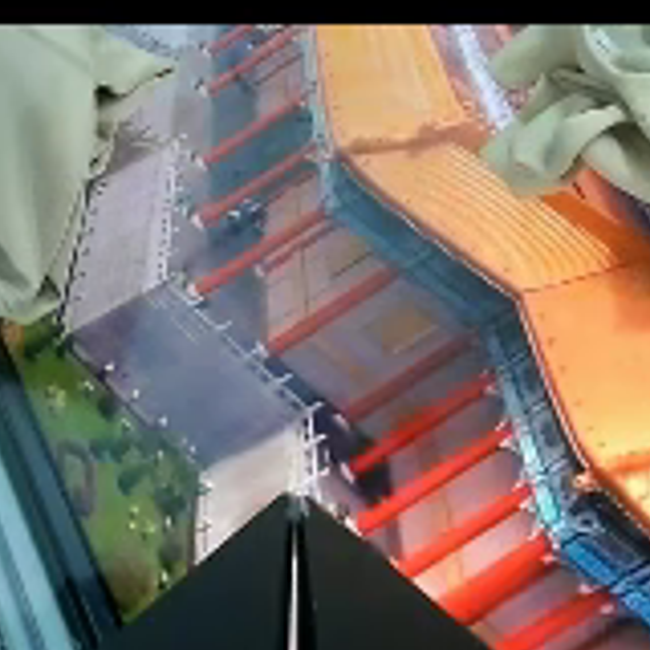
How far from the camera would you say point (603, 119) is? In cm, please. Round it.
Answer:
53 cm
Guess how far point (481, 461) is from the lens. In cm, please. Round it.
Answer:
50 cm
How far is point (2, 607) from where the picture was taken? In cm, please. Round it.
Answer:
53 cm
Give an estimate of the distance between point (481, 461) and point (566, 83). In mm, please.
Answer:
251 mm
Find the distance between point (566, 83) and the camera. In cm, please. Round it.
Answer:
60 cm
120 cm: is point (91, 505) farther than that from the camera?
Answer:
nope
